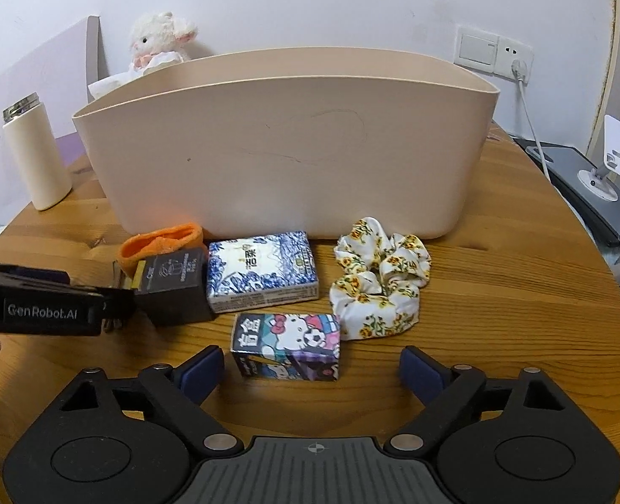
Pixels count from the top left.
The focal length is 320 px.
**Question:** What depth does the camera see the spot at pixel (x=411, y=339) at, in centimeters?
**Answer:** Around 16.3cm.

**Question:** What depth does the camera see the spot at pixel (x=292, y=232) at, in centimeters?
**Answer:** Around 20.1cm.

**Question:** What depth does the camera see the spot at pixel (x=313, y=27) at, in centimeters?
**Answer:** Around 50.1cm.

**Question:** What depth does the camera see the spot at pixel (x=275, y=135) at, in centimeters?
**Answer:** Around 15.9cm.

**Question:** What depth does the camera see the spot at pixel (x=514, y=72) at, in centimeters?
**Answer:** Around 46.6cm.

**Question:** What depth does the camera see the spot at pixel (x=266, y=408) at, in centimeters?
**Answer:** Around 13.7cm.

